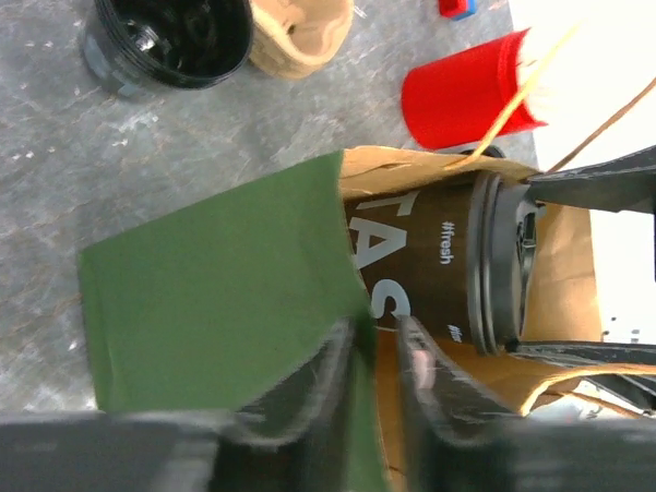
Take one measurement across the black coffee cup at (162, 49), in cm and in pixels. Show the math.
True size ≈ 11.2 cm
Edge pixels: (82, 49), (249, 49)
Size in pixels = 249 − 82 = 167 px
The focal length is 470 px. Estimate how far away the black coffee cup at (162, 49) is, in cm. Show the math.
Depth = focal length × true size ÷ size in pixels = 470 × 11.2 ÷ 167 = 31.5 cm
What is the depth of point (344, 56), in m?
0.504
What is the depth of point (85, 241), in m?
0.335
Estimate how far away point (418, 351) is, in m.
0.106
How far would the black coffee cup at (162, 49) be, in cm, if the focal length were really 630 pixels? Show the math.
Depth = focal length × true size ÷ size in pixels = 630 × 11.2 ÷ 167 = 42.3 cm
